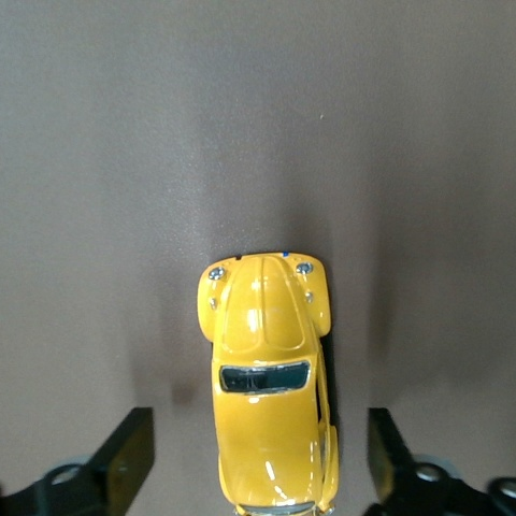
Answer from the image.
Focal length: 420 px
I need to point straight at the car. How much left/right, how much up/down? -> right: 0.4 centimeters and up: 2.5 centimeters
